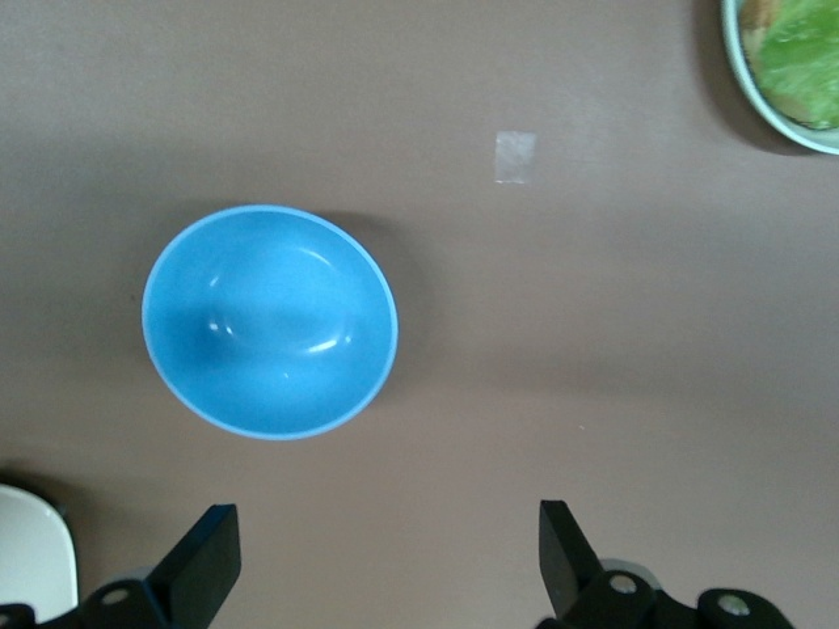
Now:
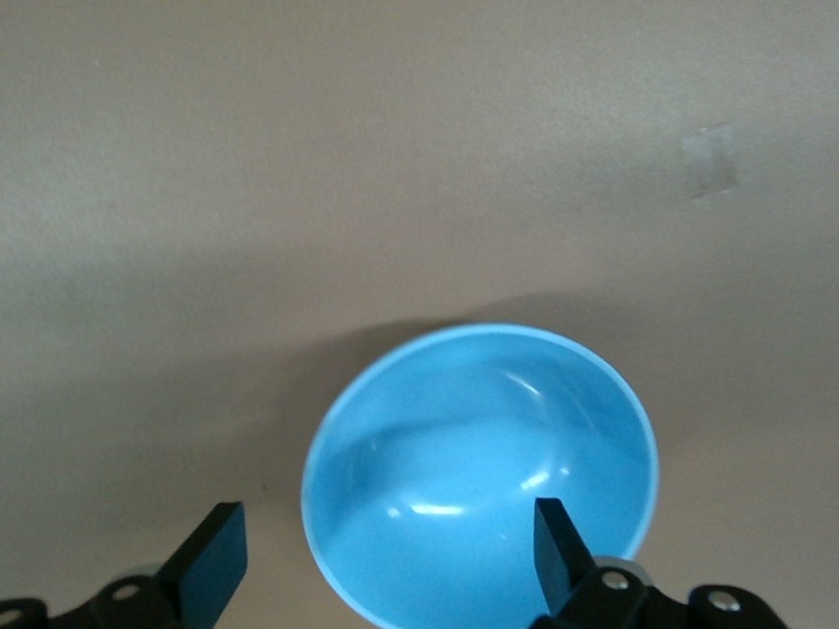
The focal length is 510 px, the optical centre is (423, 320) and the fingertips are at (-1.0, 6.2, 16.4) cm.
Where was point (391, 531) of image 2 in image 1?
[207, 339]
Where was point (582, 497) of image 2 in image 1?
[352, 362]
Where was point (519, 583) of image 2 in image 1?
[293, 411]
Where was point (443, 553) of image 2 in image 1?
[242, 370]
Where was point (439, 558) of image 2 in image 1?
[237, 372]
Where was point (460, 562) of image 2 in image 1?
[252, 381]
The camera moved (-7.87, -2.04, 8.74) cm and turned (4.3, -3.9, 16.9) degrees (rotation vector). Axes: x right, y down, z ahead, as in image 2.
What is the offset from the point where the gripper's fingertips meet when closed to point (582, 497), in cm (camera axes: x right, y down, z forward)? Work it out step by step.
Same point in image 1: (352, 362)
Lens distortion: small
With the camera's turn undone = (352, 362) rotated by (-4.3, 3.9, -16.9) degrees = (407, 414)
Disparity in x = 407 - 582 = -175 px
Pixels from centre = 407 - 423 = -16 px
Depth = (focal length · move right - pixels from centre · move ahead) / disparity = (510 · (-7.87) - (-16) · 8.74) / (-175) = (-4013.7 - (-139.84)) / (-175) = -3873.86 / (-175) = 22.1 cm
Right of the camera = (x - centre x) · depth / focal length = (582 - 423) · 22.1 / 510 = 6.9 cm
Down from the camera = (y - centre y) · depth / focal length = (497 - 320) · 22.1 / 510 = 7.7 cm
From the fingertips = (right, down, depth) - fingertips = (6.9, 7.7, 22.1) - (-1.0, 6.2, 16.4) = (7.9, 1.5, 5.7) cm
Would closing now pinch that exact spot? no
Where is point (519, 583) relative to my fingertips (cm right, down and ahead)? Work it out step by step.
Same point in image 1: (293, 411)
Lens distortion: small
With the camera's turn undone = (293, 411) rotated by (-4.3, 3.9, -16.9) degrees = (365, 478)
Disparity in x = 365 - 519 = -154 px
Pixels from centre = 365 - 423 = -58 px
Depth = (focal length · move right - pixels from centre · move ahead) / disparity = (510 · (-7.87) - (-58) · 8.74) / (-154) = (-4013.7 - (-506.92)) / (-154) = -3506.78 / (-154) = 22.8 cm
Right of the camera ≈ 4.3 cm
Down from the camera ≈ 12.0 cm
From the fingertips = (right, down, depth) - fingertips = (4.3, 12.0, 22.8) - (-1.0, 6.2, 16.4) = (5.3, 5.8, 6.4) cm
Would closing now pinch that exact spot? no
